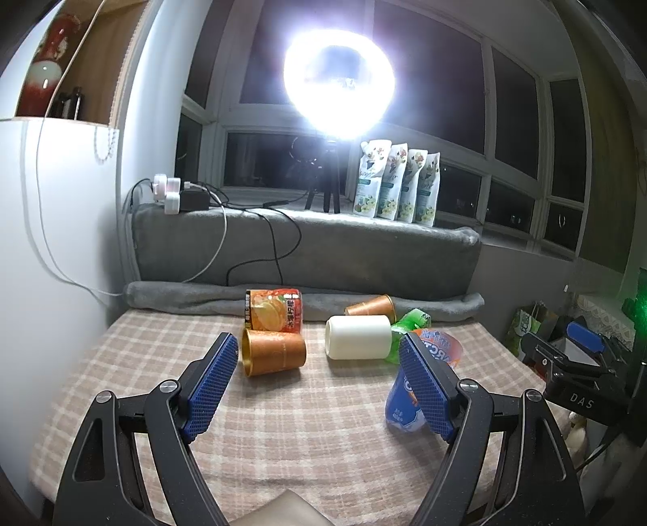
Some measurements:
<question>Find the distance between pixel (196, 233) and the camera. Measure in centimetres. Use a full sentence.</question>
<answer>Pixel (196, 233) sits 45.8 centimetres from the camera.</answer>
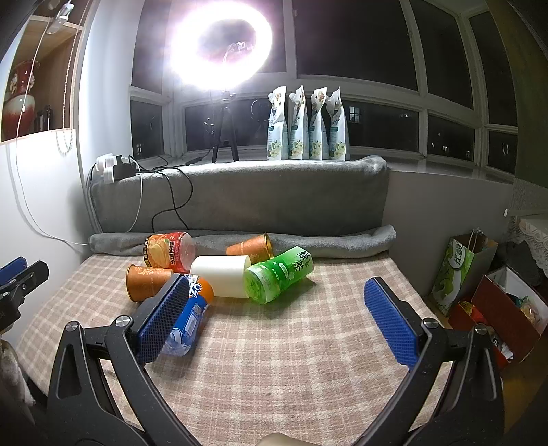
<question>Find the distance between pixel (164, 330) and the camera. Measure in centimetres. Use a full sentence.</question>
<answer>Pixel (164, 330) sits 7.6 centimetres from the camera.</answer>
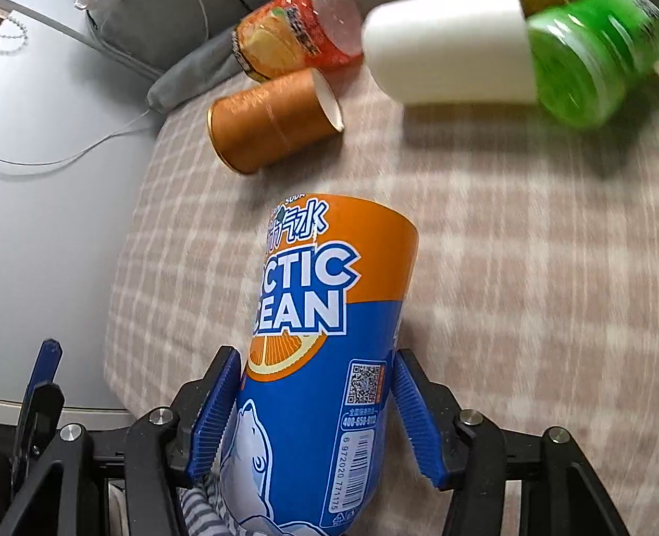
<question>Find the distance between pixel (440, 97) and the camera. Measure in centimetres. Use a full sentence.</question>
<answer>Pixel (440, 97) sits 16.4 centimetres from the camera.</answer>
